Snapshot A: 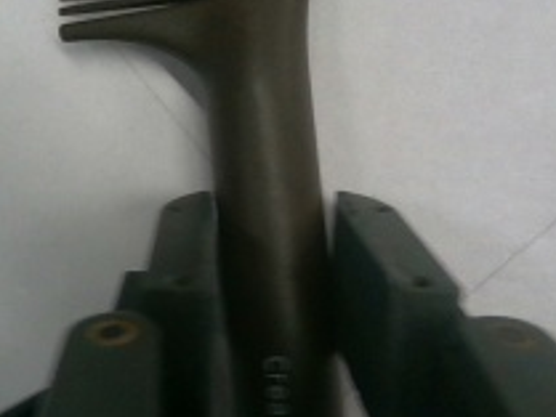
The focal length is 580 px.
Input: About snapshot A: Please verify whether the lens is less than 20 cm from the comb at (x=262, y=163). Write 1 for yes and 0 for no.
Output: 1
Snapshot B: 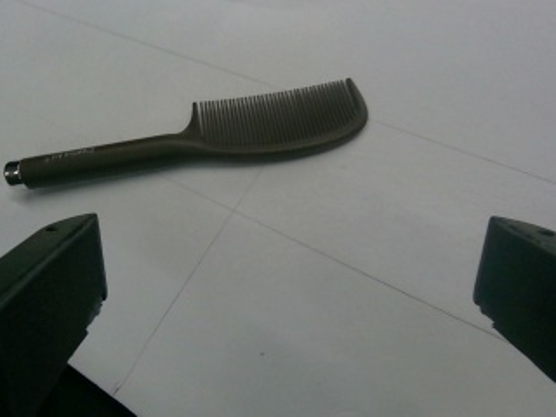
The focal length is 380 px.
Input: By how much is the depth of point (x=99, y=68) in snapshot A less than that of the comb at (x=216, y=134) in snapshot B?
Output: 11.6 cm
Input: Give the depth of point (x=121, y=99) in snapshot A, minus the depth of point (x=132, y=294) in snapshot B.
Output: -8.1 cm
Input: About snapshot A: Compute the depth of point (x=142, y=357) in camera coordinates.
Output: About 6.3 cm
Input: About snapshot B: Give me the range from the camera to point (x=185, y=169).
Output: About 22.7 cm
